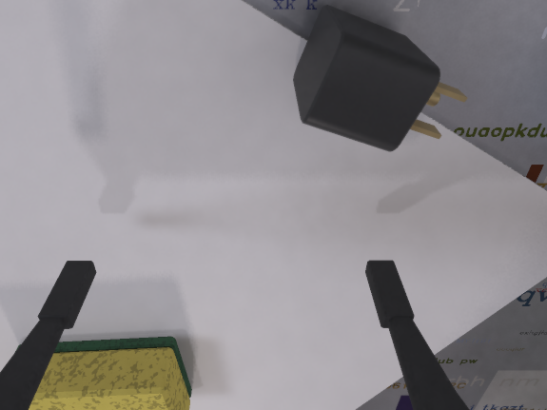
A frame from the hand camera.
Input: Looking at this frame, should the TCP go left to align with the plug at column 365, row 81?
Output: No
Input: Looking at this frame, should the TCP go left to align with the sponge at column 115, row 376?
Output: Yes
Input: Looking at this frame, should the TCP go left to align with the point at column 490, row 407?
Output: No
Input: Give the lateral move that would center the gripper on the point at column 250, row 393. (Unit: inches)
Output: Close to 0.2 in right.
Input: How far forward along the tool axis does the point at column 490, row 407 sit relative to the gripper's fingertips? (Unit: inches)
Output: 1.1 in.
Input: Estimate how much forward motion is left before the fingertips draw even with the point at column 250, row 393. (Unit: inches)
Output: 1.1 in from the fingertips.
